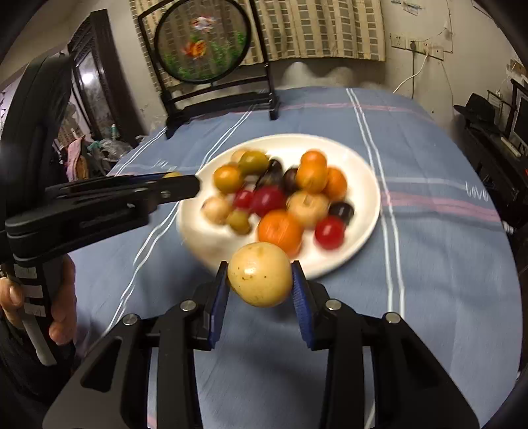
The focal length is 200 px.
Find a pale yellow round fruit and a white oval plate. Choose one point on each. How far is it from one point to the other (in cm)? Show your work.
Pale yellow round fruit: at (259, 270), depth ~ 9.8 cm
White oval plate: at (211, 243), depth ~ 23.4 cm
Offset in the image plane ~ 5.8 cm
Depth offset = 23.4 - 9.8 = 13.6 cm
Straight-line distance = sqrt(offset in the image plane**2 + depth offset**2) = sqrt(5.8**2 + 13.6**2) = 14.8 cm
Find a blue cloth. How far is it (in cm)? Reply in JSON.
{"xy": [263, 379], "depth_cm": 13.2}
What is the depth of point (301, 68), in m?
0.883
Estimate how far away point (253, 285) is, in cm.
9.6
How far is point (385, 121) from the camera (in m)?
0.348
